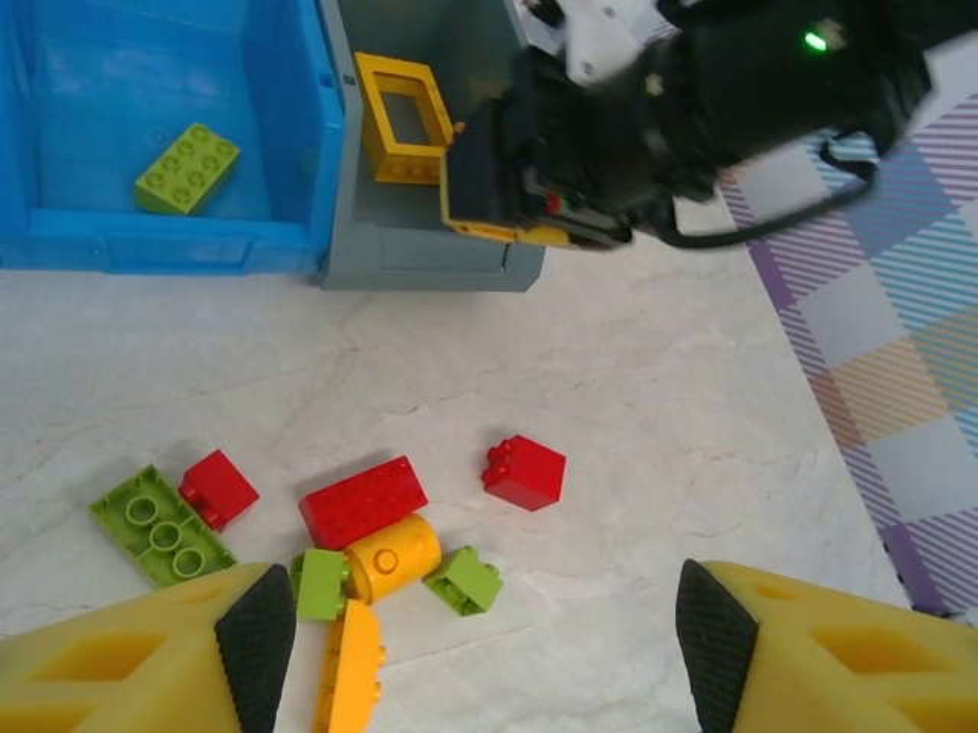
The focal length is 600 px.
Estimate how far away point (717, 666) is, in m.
0.080
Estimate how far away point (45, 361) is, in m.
0.299
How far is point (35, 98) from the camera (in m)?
0.348
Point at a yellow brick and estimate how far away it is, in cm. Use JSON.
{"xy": [353, 666], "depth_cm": 27.8}
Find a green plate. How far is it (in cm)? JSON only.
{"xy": [153, 526], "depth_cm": 27.6}
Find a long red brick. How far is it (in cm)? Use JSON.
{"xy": [362, 501], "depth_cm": 32.5}
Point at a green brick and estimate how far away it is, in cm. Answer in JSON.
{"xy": [462, 581], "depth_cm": 32.0}
